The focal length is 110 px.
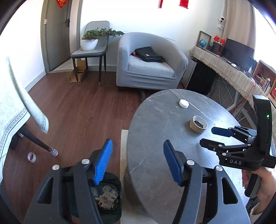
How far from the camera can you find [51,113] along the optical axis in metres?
0.816

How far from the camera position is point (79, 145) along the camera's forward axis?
67.3 cm

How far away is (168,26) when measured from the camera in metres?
1.053

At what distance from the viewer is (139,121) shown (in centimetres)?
23.7

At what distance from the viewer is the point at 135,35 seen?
1053 millimetres

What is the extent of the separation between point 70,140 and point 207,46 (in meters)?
2.142

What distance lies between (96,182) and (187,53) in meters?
1.827

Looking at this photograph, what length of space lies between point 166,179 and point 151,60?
3.703 ft

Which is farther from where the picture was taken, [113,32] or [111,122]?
[113,32]

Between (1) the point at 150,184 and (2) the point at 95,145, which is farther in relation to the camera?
(2) the point at 95,145

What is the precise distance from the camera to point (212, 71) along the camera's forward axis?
4.016 feet

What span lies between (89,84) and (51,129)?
772 mm

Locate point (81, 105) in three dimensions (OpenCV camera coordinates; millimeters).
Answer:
(-555, -84, 953)

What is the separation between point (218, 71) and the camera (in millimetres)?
854

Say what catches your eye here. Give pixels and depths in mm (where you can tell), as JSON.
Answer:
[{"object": "door", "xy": [55, 34]}, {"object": "brown wood floor", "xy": [83, 112], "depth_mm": 899}, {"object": "grey armchair", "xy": [148, 63], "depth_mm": 971}, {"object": "grey chair", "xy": [94, 51], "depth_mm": 948}]

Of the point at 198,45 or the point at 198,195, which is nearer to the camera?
the point at 198,195

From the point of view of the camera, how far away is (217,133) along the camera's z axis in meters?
0.190

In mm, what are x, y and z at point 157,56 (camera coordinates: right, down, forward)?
(233, -653, 1060)
